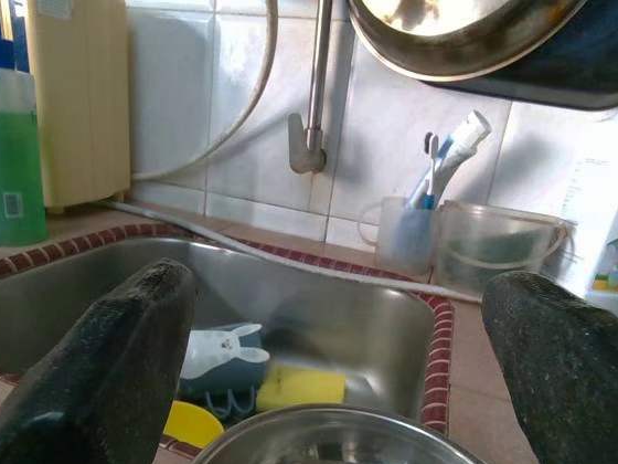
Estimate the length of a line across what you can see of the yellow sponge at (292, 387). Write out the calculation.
Actual size ~ 9.6 cm
Opposite edges: (262, 387), (344, 387)
Size in the image = 344 - 262 = 82 px
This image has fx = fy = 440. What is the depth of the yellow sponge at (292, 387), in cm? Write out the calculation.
Distance from the camera = focal length * actual size / size in the image = 440 * 9.6 / 82 = 51.5 cm
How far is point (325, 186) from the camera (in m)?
0.600
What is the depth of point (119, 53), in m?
0.596
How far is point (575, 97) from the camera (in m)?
0.462
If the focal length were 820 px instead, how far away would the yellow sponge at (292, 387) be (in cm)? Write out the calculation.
Distance from the camera = focal length * actual size / size in the image = 820 * 9.6 / 82 = 96.0 cm
